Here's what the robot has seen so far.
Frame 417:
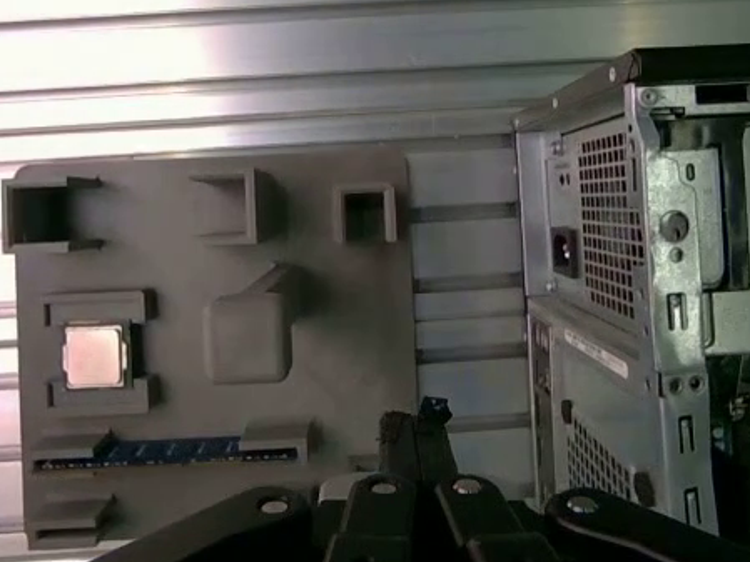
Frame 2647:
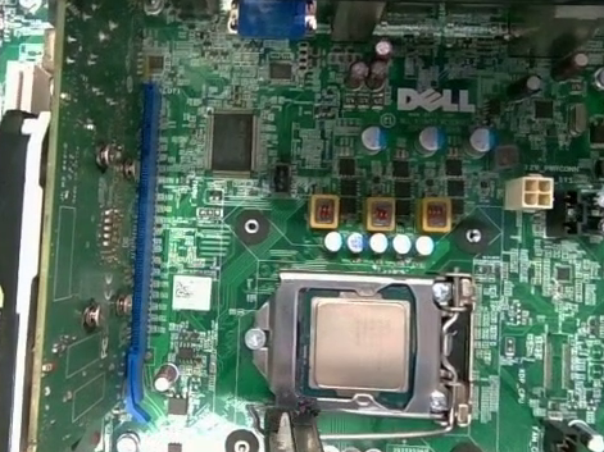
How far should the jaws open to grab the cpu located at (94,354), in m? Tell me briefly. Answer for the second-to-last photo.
roughly 0.035 metres
